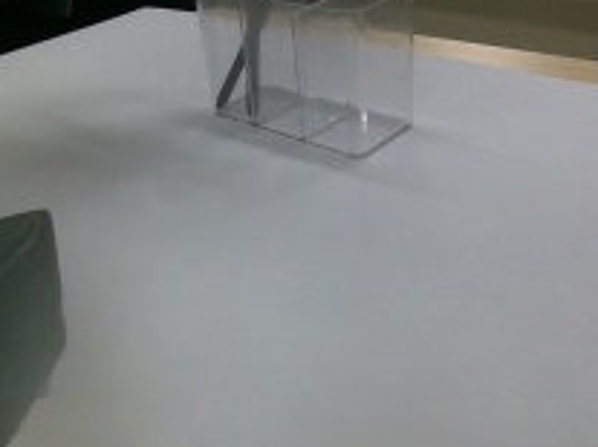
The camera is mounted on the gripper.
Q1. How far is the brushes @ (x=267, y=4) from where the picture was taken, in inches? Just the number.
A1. 13.4

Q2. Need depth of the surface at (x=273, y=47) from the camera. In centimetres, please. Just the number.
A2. 35.2

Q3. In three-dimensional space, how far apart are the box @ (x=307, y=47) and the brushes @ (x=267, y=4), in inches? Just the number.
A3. 1.3

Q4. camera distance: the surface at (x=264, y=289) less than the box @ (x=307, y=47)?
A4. yes

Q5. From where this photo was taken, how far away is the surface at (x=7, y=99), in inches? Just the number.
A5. 19.2

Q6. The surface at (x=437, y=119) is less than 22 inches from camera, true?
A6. yes

